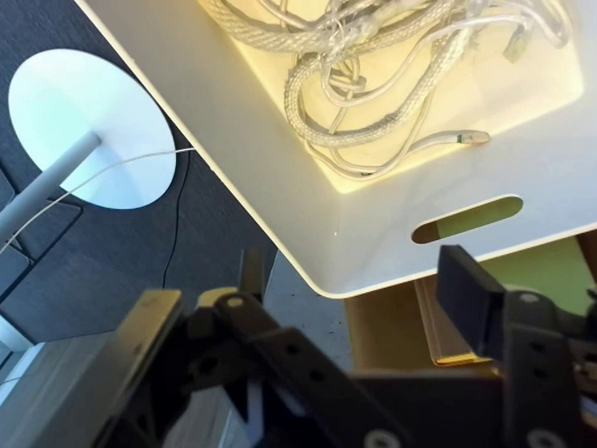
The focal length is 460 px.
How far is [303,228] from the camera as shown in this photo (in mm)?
463

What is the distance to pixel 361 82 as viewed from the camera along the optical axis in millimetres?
472

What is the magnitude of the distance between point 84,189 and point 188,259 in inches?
17.93

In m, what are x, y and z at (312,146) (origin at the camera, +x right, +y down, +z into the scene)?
(0.016, -0.090, 0.529)

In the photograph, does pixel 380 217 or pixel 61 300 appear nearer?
pixel 380 217

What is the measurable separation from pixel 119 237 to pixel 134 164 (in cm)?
38.3

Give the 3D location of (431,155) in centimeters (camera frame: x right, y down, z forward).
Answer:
(14.5, -7.5, 50.7)

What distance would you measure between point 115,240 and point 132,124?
1.841ft

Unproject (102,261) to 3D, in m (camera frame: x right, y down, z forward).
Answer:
(-0.813, 0.154, 1.854)

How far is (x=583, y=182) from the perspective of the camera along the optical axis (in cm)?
38.1

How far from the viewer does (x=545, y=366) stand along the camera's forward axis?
9.1cm

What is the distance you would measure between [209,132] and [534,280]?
31.0 cm

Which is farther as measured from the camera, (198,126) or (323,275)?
(323,275)

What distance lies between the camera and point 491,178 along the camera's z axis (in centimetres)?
44.4

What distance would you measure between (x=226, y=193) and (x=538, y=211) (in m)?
1.215

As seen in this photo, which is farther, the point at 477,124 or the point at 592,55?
the point at 477,124

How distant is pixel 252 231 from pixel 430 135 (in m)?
1.148

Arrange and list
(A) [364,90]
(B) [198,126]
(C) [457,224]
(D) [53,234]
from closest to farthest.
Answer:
(B) [198,126]
(C) [457,224]
(A) [364,90]
(D) [53,234]

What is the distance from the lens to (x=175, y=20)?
387mm

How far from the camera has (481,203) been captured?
431 millimetres

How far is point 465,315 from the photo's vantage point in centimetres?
14.6

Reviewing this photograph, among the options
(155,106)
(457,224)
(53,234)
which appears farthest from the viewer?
(53,234)

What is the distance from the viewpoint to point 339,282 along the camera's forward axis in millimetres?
449
